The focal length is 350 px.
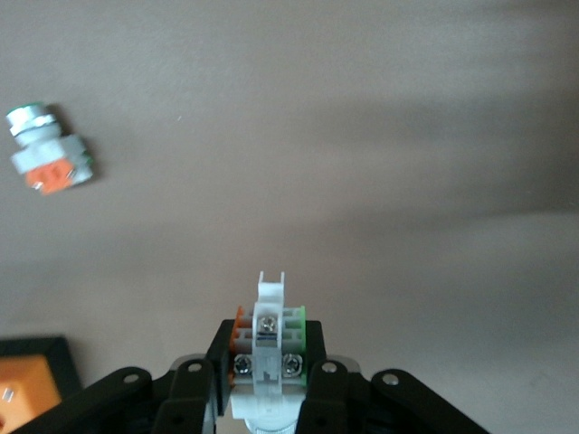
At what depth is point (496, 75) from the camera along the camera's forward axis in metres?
0.269

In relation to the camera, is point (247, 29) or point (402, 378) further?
point (247, 29)

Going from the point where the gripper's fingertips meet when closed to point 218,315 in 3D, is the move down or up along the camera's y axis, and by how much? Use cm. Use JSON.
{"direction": "down", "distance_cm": 2.8}

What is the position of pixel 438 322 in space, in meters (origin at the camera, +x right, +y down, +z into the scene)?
(0.145, 0.101, 0.346)

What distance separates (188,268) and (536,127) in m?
0.319

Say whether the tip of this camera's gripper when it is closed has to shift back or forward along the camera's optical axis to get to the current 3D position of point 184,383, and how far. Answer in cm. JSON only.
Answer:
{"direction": "back", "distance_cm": 5.7}

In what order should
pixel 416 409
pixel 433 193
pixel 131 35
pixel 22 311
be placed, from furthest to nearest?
1. pixel 22 311
2. pixel 433 193
3. pixel 131 35
4. pixel 416 409

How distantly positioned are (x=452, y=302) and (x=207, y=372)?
0.290m

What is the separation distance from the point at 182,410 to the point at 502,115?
305mm

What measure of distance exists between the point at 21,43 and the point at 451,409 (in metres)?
0.339

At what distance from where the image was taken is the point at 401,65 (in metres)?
0.265

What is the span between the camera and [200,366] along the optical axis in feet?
0.387

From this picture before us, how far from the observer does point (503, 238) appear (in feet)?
1.038

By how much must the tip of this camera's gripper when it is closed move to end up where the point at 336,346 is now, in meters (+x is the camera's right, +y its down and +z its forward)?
(0.055, 0.065, 0.189)

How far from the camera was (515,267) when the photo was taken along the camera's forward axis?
1.073 ft

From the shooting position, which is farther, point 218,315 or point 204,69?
point 218,315

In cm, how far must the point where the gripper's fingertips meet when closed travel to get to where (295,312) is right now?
3.1

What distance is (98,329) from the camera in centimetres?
33.9

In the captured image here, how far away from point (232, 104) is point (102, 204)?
14.0cm

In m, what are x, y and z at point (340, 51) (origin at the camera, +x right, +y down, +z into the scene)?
(0.036, -0.126, 0.261)

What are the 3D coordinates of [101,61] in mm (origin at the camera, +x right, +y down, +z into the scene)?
(-142, -119, 258)

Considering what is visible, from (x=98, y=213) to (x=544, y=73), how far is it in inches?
14.90

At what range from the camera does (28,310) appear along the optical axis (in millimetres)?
330

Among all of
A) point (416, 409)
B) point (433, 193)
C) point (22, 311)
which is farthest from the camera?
point (22, 311)

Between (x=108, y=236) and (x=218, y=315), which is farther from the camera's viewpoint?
(x=218, y=315)

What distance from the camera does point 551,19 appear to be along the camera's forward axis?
25.7cm

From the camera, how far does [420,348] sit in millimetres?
357
